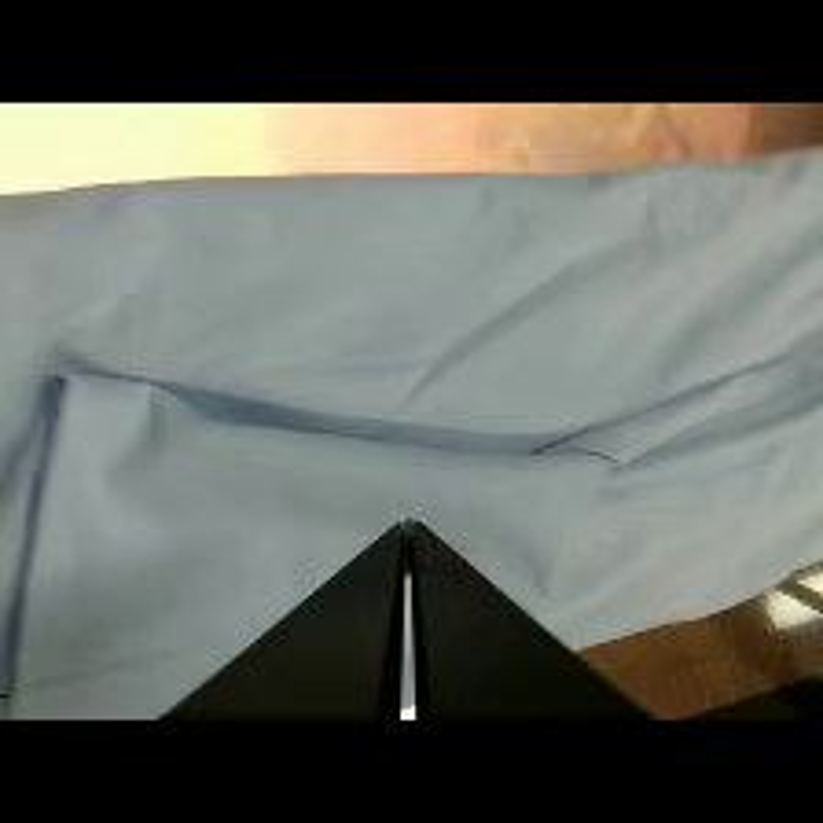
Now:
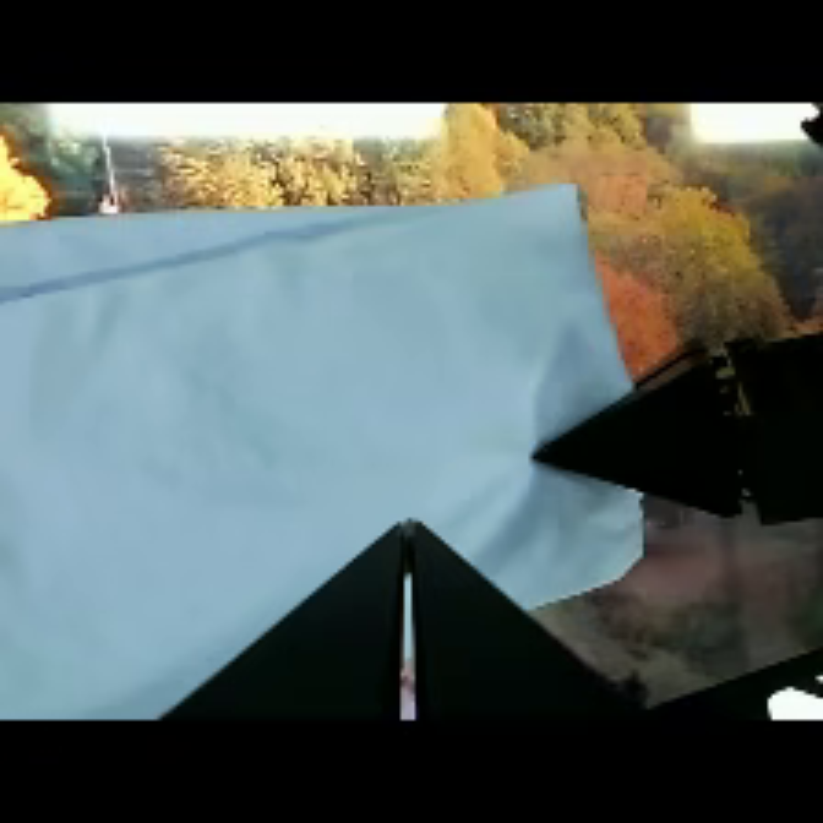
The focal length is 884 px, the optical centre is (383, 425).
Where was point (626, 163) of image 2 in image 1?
out of view
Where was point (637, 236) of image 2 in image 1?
out of view
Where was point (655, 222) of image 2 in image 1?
out of view
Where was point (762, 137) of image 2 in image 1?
out of view
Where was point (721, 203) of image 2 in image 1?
out of view
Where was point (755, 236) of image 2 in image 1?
out of view
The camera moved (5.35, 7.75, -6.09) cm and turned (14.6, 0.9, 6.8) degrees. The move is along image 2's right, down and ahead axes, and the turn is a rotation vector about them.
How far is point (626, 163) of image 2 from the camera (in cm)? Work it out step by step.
Match in image 1: out of view, so can't triangulate
Estimated depth ~ 40.0 cm
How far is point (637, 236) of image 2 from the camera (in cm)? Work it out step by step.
Match in image 1: out of view, so can't triangulate
Estimated depth ~ 40.3 cm
